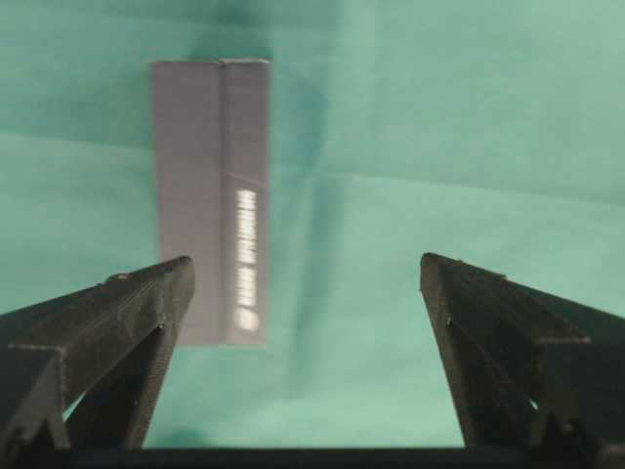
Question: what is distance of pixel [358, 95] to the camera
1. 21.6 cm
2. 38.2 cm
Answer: 2. 38.2 cm

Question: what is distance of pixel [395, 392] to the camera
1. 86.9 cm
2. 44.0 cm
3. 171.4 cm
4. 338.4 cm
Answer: 2. 44.0 cm

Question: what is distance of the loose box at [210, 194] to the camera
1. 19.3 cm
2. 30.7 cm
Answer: 2. 30.7 cm

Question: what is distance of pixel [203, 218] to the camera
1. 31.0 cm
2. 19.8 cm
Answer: 1. 31.0 cm

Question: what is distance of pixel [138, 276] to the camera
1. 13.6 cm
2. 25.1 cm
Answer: 1. 13.6 cm

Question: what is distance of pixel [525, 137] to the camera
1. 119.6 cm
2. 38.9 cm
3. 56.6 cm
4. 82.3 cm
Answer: 2. 38.9 cm

